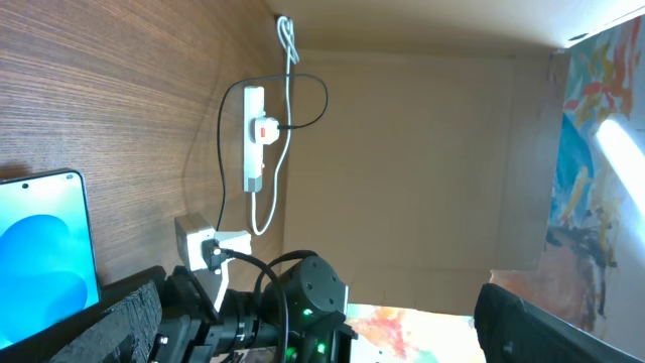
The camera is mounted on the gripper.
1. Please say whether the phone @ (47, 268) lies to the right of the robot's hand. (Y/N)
N.
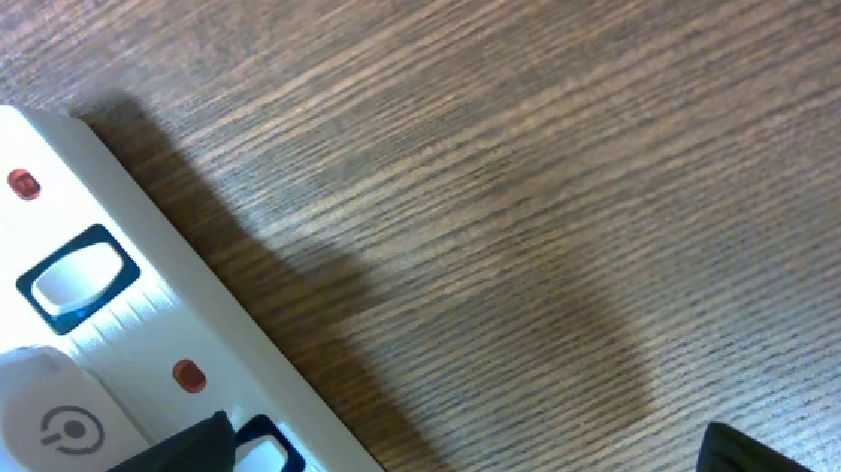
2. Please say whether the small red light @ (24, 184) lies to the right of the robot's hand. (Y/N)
N.
